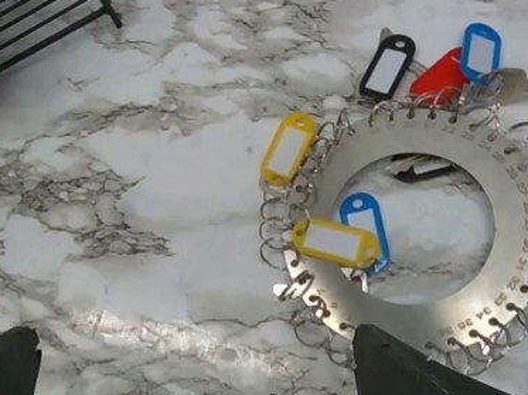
The round metal plate at pixel 460,316 is offset from the blue tag at pixel 360,210, in the camera's directions, by 4.6cm right, 5.9cm down and 2.7cm back.
Horizontal move in the image needed to bring the yellow tag at pixel 290,143 to the round metal plate at pixel 460,316: right.
Best lateral move for the gripper to clear the red tag at pixel 442,79: left.
Vertical direction of the red tag at pixel 442,79 from the blue tag at pixel 360,210 in the frame: up
Looking at the image, the red tag at pixel 442,79 is positioned relative to the yellow tag at pixel 290,143 in this vertical direction: up.
